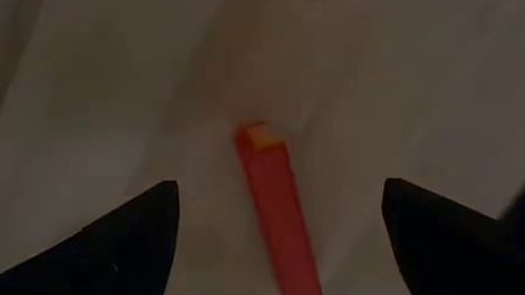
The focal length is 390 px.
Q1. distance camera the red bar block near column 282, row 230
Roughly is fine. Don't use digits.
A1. Twelve centimetres.

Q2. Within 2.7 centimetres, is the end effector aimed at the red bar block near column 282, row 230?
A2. Yes.

